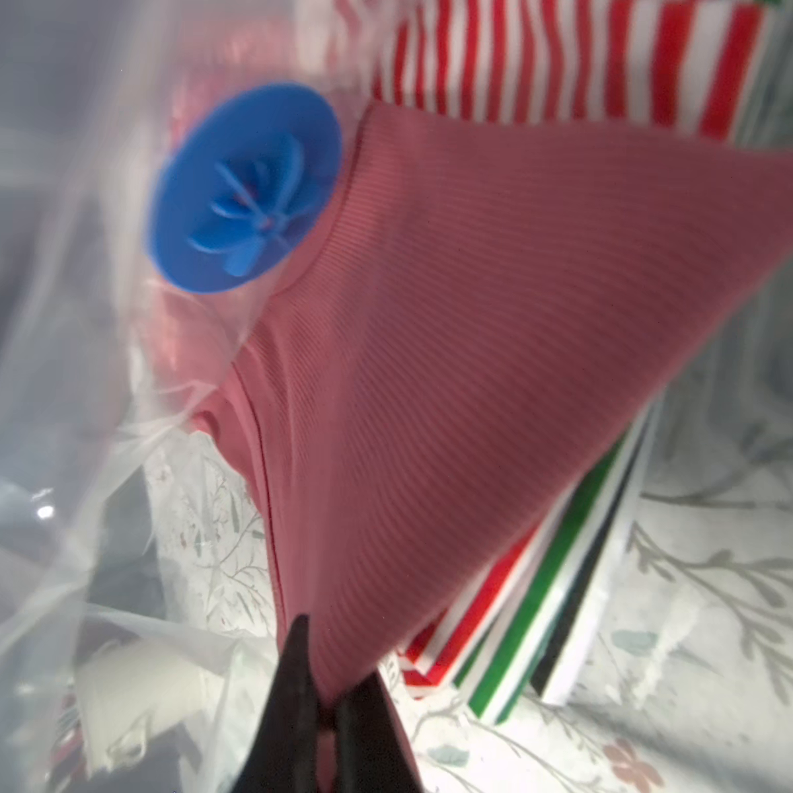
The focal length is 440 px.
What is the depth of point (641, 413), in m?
0.11
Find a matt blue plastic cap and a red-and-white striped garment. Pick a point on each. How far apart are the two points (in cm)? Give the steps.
Matt blue plastic cap: at (248, 180), depth: about 10.5 cm
Red-and-white striped garment: at (512, 61), depth: about 11.0 cm
Offset across the image: about 7.1 cm
Depth offset = 11.0 - 10.5 = 0.5 cm
Total distance = sqrt(offset across the image^2 + depth offset^2) = sqrt(7.1^2 + 0.5^2) = 7.1 cm
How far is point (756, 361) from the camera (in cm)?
10.0
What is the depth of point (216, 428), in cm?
25.9
